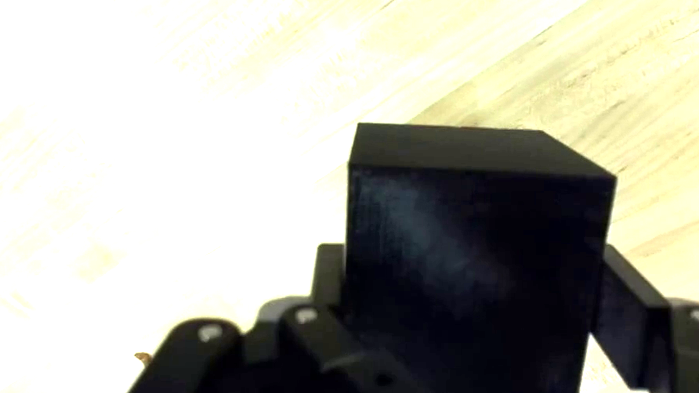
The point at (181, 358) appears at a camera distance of 0.103 metres.
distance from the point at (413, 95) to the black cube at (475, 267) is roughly 0.183 metres
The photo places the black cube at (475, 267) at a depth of 0.144 metres.
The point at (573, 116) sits 0.301 metres from the camera.
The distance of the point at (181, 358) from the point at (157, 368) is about 0.004 metres.
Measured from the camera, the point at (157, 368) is 0.100 metres away.
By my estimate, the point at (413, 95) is 0.312 metres from the camera.
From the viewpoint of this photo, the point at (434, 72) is 0.306 metres away.
